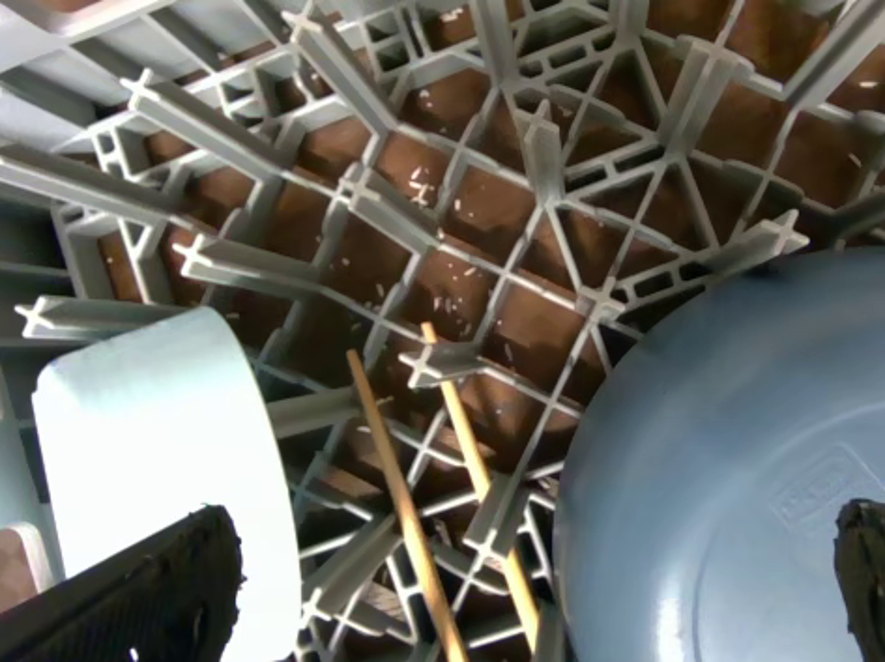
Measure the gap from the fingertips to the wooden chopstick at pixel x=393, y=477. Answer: 6 inches.
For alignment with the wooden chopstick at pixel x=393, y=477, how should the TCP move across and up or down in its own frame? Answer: Left by 2 inches and down by 3 inches.
